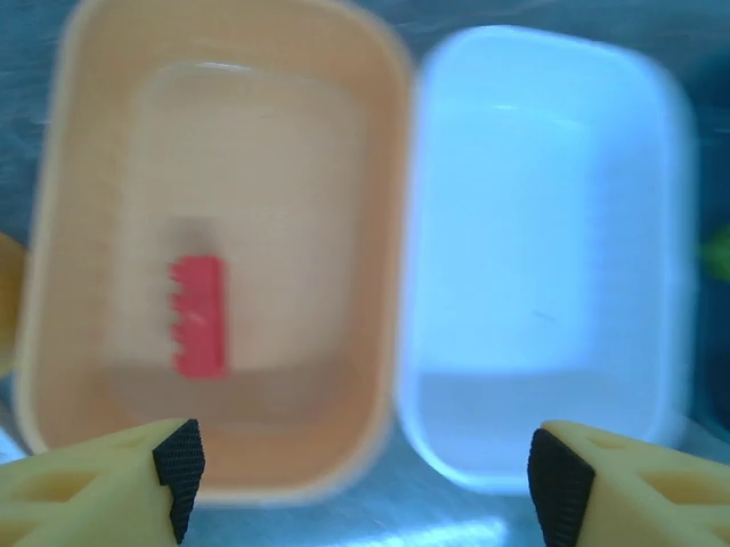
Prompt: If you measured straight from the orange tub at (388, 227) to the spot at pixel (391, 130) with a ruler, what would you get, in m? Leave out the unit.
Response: 0.052

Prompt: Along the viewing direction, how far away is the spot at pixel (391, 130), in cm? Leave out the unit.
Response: 24.0

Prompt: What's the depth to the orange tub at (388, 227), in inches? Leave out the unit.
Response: 9.6

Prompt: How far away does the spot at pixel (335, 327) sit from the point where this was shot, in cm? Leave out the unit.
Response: 27.4

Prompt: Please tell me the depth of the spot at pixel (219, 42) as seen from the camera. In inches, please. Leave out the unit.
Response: 9.8

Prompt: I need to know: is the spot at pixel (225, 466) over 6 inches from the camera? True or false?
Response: True

